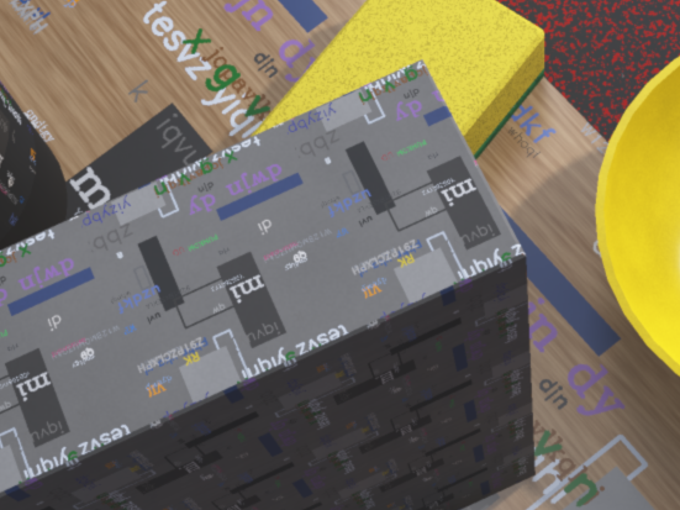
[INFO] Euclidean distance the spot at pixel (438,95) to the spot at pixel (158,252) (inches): 3.0
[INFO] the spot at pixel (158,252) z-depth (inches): 13.6
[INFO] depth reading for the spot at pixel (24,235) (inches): 22.6
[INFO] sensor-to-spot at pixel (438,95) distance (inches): 13.8
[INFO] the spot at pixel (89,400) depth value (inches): 13.2
